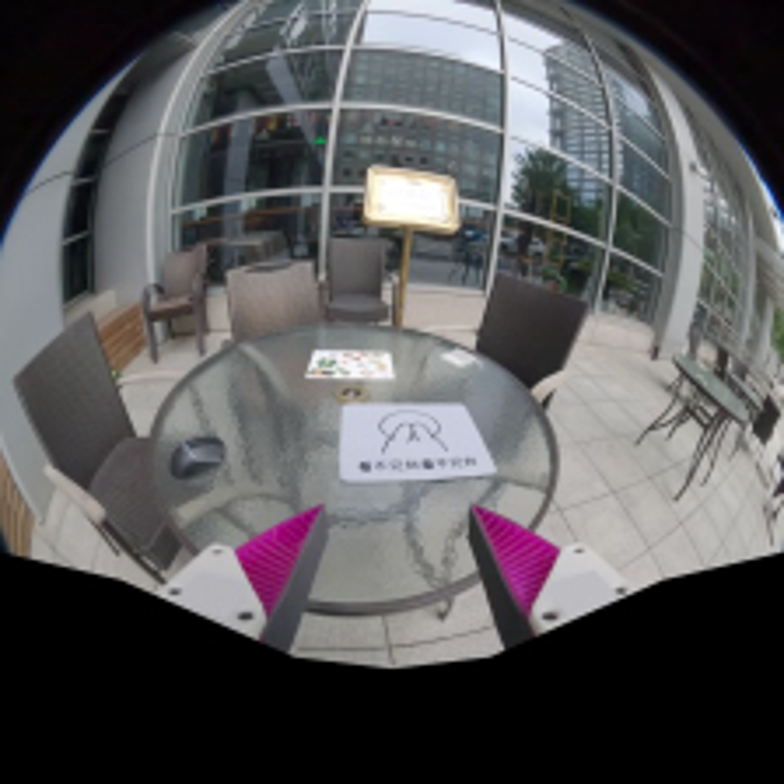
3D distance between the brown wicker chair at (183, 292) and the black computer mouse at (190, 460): 111 in.
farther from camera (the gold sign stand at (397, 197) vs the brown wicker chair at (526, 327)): The brown wicker chair.
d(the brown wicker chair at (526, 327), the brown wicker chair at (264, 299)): 52 in.
